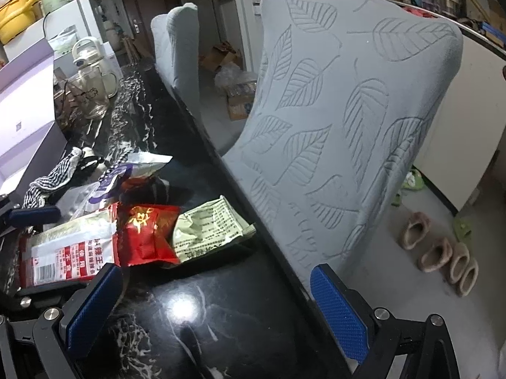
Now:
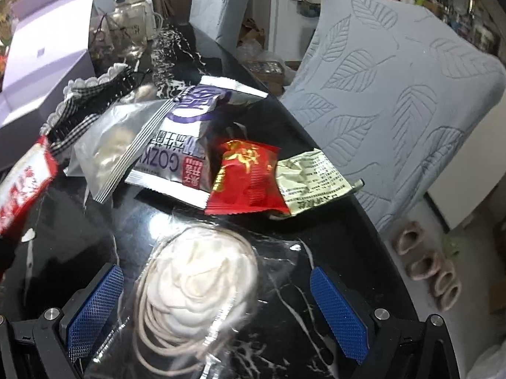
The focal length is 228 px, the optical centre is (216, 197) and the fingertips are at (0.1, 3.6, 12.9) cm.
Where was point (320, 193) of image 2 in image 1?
[211, 242]
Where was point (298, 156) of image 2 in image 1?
[196, 208]
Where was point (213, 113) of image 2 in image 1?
[116, 189]
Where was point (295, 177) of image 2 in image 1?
[187, 230]
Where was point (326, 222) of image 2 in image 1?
[233, 263]
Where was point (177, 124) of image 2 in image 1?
[92, 205]
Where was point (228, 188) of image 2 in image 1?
[125, 246]
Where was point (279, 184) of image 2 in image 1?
[174, 237]
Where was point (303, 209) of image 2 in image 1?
[190, 258]
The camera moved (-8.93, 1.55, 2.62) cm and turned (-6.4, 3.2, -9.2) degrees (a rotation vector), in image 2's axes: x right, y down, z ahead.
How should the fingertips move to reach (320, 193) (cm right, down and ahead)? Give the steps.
Match in image 1: (211, 242)
Lens distortion: small
Corrected for the turn = (211, 242) rotated by (6.4, -3.2, 9.2) degrees = (193, 214)
Disparity in x = 193 - 320 = -127 px
Pixels from centre = 193 - 216 = -23 px
Depth = (focal length · move right - pixels from centre · move ahead) / disparity = (228 · (-8.93) - (-23) · 2.62) / (-127) = (-2036.04 - (-60.26)) / (-127) = -1975.78 / (-127) = 15.6 cm
Right of the camera ≈ 7.6 cm
Down from the camera ≈ -0.3 cm
Offset = (right, down, depth) - fingertips = (7.6, -0.3, 15.6) - (0.1, 3.6, 12.9) = (7.5, -3.9, 2.7) cm
Between the fingers? no
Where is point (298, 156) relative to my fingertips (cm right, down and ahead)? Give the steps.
Match in image 1: (196, 208)
Lens distortion: small
Corrected for the turn = (196, 208) rotated by (6.4, -3.2, 9.2) degrees = (184, 178)
Disparity in x = 184 - 298 = -114 px
Pixels from centre = 184 - 216 = -32 px
Depth = (focal length · move right - pixels from centre · move ahead) / disparity = (228 · (-8.93) - (-32) · 2.62) / (-114) = (-2036.04 - (-83.84)) / (-114) = -1952.2 / (-114) = 17.1 cm
Right of the camera ≈ 6.5 cm
Down from the camera ≈ -3.2 cm
Offset = (right, down, depth) - fingertips = (6.5, -3.2, 17.1) - (0.1, 3.6, 12.9) = (6.4, -6.8, 4.2) cm
Between the fingers? no
